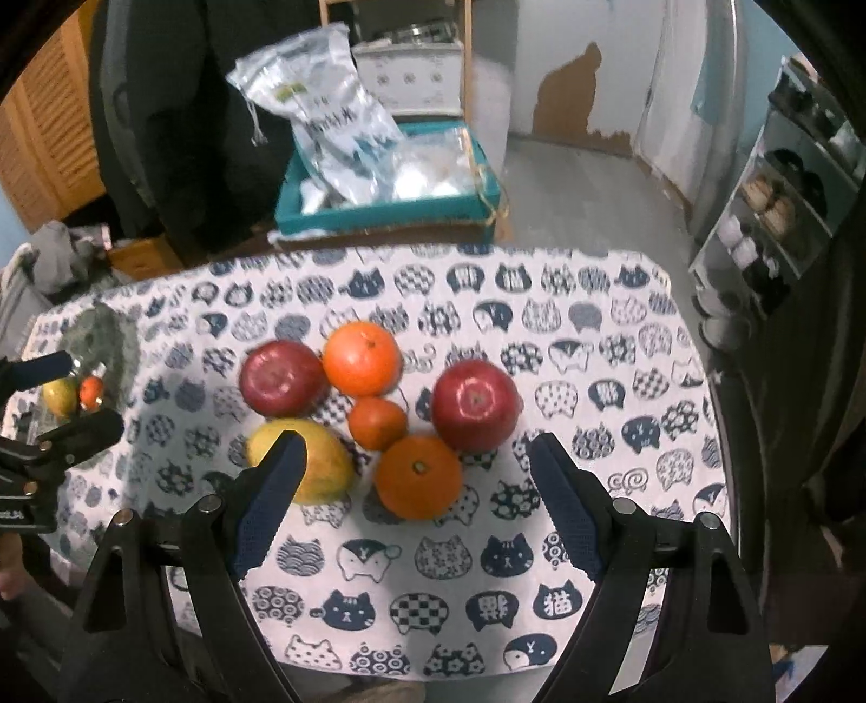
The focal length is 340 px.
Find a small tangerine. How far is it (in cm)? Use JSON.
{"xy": [375, 422], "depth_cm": 24.6}
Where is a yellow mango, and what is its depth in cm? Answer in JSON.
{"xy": [319, 459], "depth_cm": 21.1}
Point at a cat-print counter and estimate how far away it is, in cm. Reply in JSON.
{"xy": [595, 335], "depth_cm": 30.8}
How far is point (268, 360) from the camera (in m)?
0.246
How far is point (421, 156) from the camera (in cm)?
45.6
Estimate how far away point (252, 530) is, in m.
0.070
